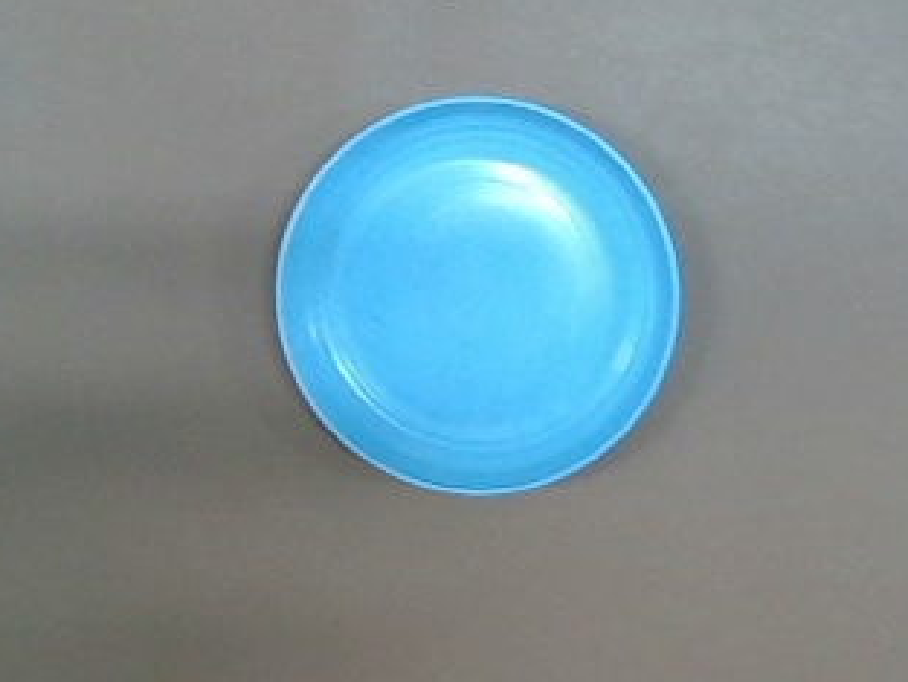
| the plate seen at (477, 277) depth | 55.7 centimeters |
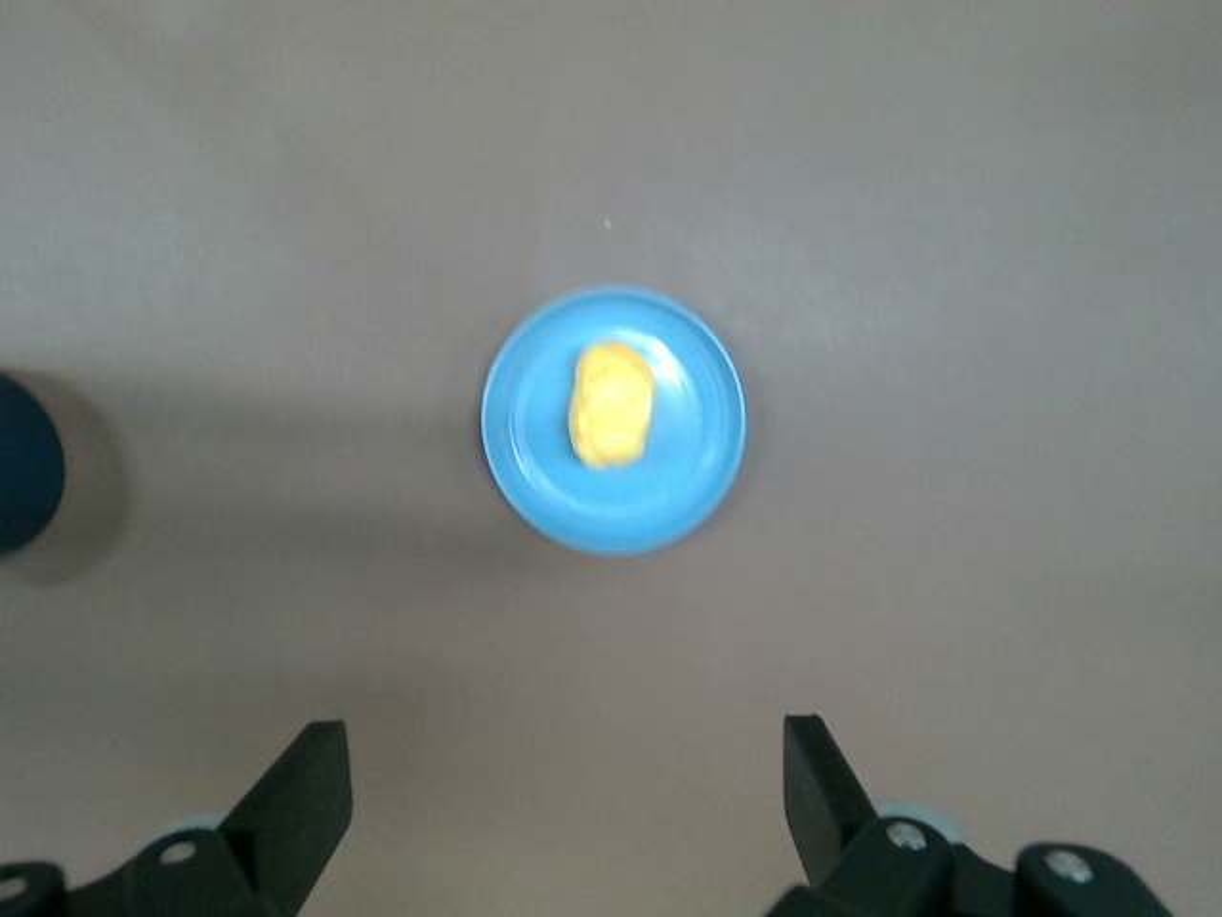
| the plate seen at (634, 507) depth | 56.9 centimeters |
